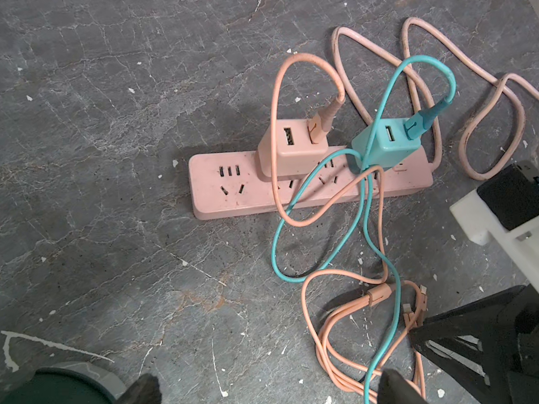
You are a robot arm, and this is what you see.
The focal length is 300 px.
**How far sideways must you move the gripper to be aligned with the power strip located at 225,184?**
That's 0.032 m to the left.

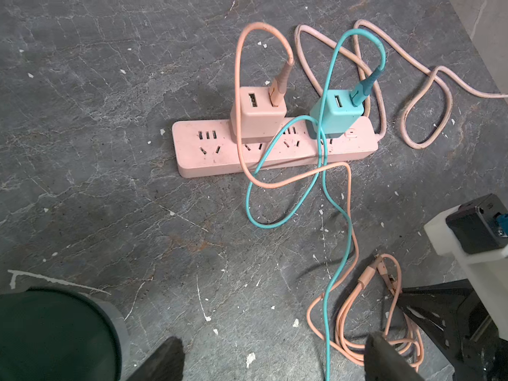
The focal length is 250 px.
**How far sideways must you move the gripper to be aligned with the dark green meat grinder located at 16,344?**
That's 0.099 m to the left.

